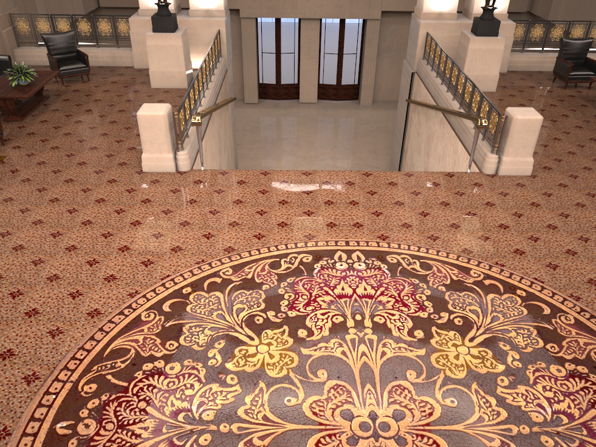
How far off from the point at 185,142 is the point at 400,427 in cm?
521

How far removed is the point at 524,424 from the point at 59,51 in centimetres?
1051

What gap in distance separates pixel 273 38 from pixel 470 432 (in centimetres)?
1661

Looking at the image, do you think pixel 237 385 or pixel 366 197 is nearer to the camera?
pixel 237 385

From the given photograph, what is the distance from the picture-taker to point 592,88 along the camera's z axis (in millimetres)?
10963

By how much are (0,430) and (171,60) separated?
8.03m

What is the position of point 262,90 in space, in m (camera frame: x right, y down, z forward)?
(-1.24, -4.61, 19.33)

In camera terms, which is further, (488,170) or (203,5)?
(203,5)

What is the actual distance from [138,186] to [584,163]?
6.27 meters

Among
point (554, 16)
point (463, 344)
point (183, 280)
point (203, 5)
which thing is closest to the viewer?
point (463, 344)

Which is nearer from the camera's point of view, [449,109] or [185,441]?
[185,441]

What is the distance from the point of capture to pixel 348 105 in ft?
62.6

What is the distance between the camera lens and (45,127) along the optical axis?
876 cm

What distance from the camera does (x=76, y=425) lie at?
12.4 feet

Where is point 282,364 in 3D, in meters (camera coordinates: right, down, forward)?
(-0.13, 1.16, 4.32)

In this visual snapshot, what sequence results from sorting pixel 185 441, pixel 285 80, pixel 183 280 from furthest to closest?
1. pixel 285 80
2. pixel 183 280
3. pixel 185 441

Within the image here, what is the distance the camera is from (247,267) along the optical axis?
18.1 ft

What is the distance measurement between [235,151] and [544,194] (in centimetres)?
803

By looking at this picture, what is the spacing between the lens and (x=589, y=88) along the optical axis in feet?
35.8

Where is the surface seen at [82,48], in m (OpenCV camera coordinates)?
(-4.61, -3.71, 11.87)

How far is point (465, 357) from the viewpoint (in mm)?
4431

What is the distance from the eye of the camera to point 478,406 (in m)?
3.98

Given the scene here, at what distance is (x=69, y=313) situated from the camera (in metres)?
4.83
